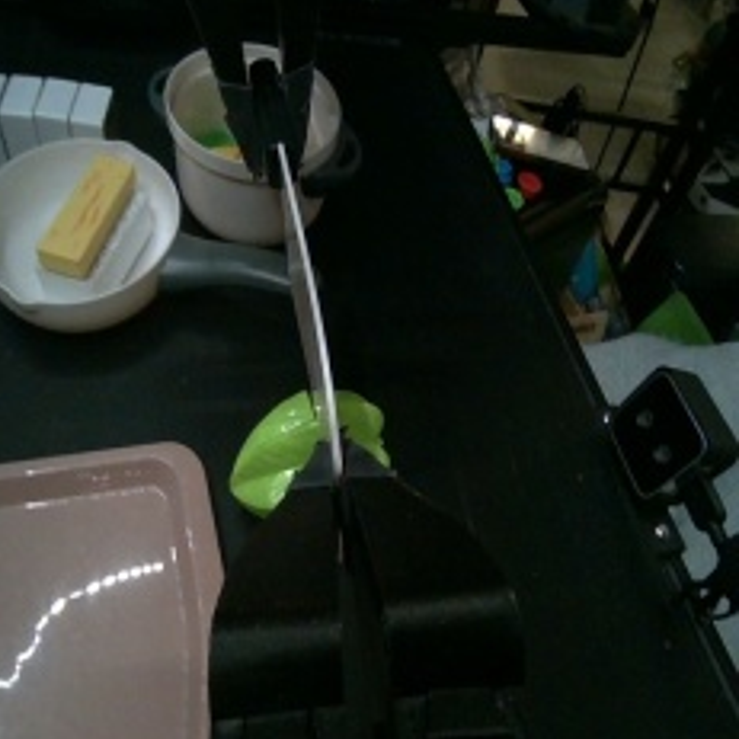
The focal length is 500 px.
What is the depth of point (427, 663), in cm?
7.2
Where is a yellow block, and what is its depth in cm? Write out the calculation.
Location: (87, 215)
Edges: (55, 274), (120, 160)
Size in the image = sqrt((120 - 55)^2 + (274 - 160)^2) = 131 px
Actual size: about 7.4 cm
Distance from the camera = focal length * actual size / size in the image = 500 * 7.4 / 131 = 28.2 cm
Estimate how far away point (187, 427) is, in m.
0.27
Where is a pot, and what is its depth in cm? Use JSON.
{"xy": [241, 183], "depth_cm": 30.5}
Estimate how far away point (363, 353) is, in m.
0.31
